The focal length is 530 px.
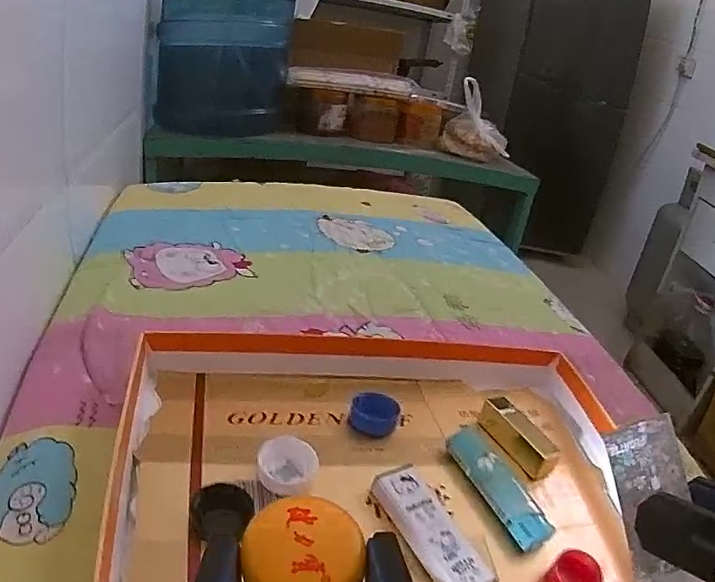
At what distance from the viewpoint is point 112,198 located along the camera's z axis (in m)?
0.638

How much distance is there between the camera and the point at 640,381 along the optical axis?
4.841 feet

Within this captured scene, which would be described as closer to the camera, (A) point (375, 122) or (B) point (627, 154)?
(A) point (375, 122)

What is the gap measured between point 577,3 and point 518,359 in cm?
197.1

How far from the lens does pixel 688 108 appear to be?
1819 mm

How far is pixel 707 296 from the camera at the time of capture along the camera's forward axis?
1.340 meters

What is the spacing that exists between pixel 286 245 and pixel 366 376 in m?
0.231

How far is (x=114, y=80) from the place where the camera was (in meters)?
0.595

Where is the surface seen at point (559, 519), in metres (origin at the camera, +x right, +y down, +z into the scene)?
(0.120, 0.125, 0.269)

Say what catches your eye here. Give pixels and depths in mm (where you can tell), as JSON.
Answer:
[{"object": "blue water jug", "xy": [226, 45]}, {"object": "red cap", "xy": [571, 577], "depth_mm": 227}, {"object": "blue cap", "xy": [374, 414], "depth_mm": 305}, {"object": "white cap", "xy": [286, 463], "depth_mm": 250}, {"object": "dark fridge", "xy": [569, 70], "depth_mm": 1873}, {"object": "black cap", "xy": [219, 506], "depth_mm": 219}]

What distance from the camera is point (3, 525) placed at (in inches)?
7.66

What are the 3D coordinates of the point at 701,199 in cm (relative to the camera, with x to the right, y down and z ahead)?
(98.0, -31.8, 126.8)

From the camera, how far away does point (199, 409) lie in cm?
29.6

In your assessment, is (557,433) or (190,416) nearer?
(190,416)

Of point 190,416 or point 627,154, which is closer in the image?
point 190,416

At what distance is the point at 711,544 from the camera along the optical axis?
0.346 feet

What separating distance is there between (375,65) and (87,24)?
0.756 metres

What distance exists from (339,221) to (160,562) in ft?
1.586
